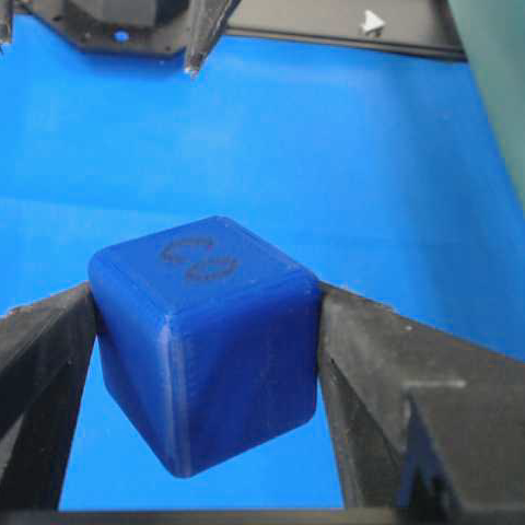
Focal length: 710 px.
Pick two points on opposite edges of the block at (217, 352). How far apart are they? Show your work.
Real size ≈ 5.6 cm
Edge pixels: (181, 226), (245, 451)
Size in pixels = √((245 - 181)² + (451 - 226)²) = 234 px
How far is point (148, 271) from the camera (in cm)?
15.5
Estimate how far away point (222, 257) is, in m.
0.159
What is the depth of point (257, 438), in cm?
15.8
